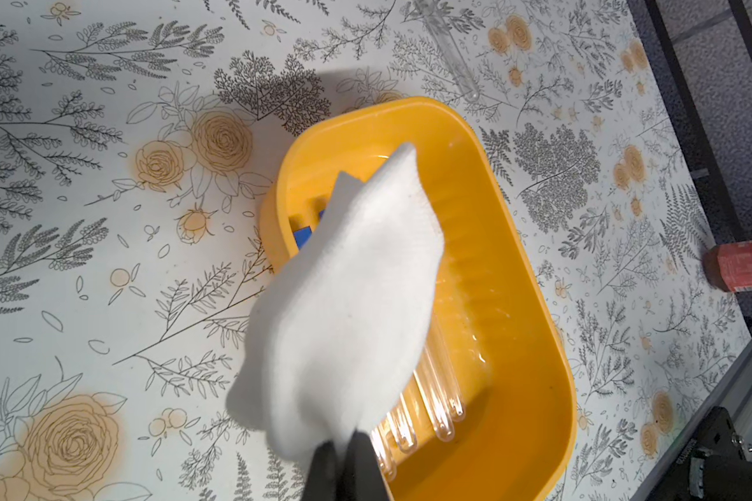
(1) With 8.1 inches more along my pointing direction, would I still be short of the yellow plastic tray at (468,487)? (yes/no)
Solution: no
(2) State the distance between the gripper fingertips and the white cloth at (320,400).
Solution: 0.6 inches
(3) how far to strafe and how far to raise or lower to aim at the yellow plastic tray
Solution: right 3.4 inches, then down 7.4 inches
